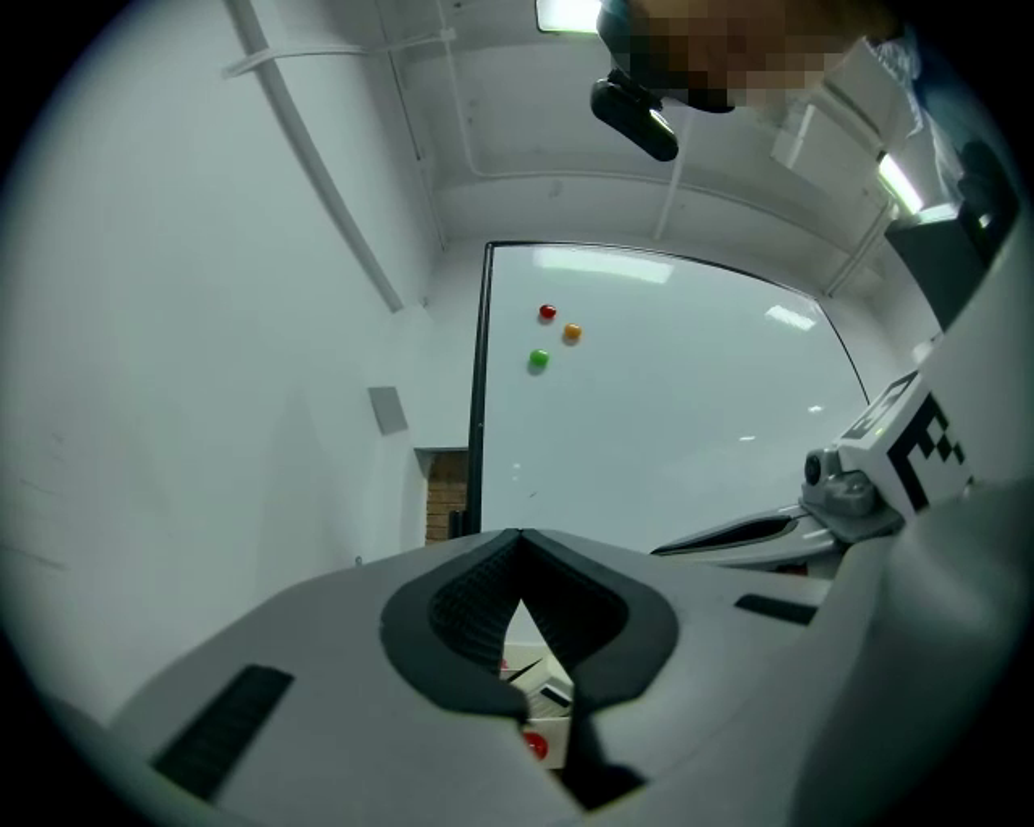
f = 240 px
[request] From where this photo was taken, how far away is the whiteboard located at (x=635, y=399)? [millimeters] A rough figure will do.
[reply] 338 mm
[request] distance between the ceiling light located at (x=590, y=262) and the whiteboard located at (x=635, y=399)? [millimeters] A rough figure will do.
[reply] 324 mm
